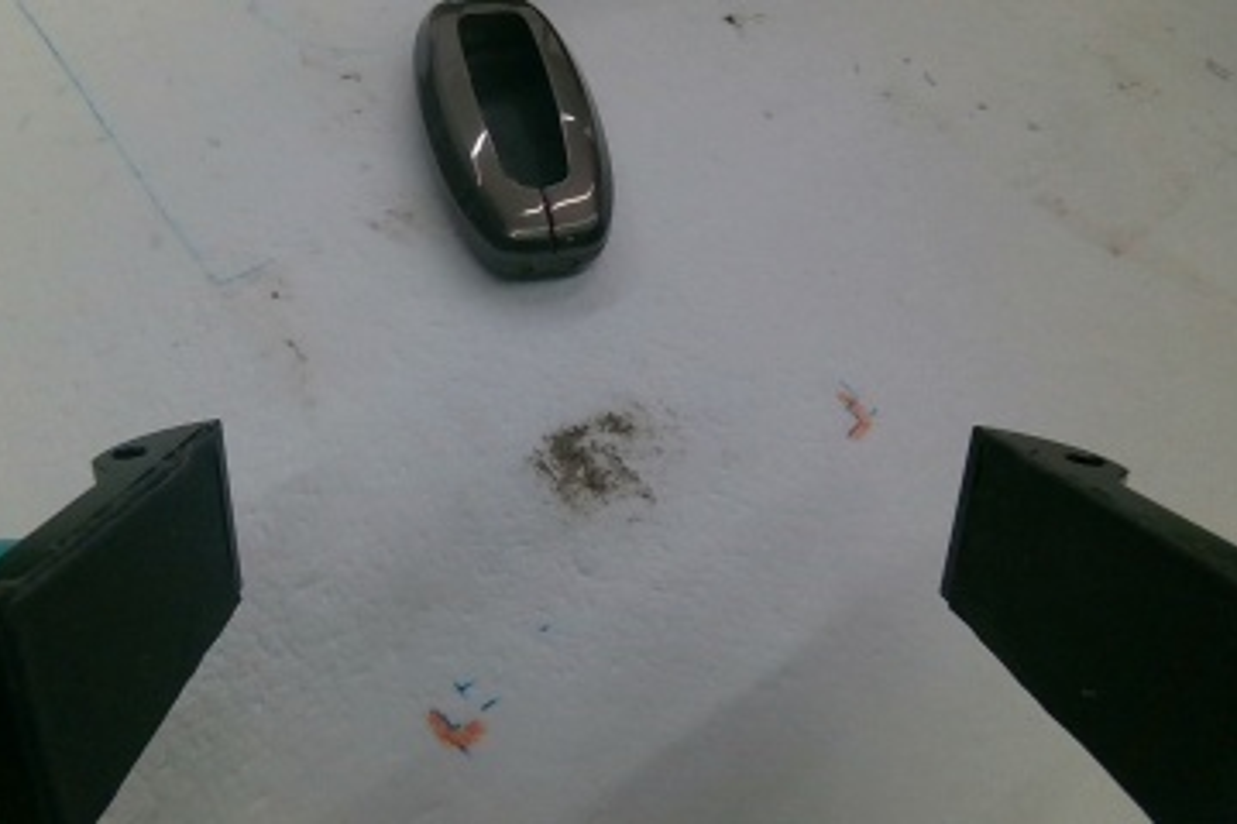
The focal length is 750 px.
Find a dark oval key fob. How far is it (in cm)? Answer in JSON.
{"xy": [517, 142], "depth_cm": 16.8}
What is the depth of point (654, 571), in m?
0.134
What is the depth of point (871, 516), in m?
0.142
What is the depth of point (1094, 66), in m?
0.224
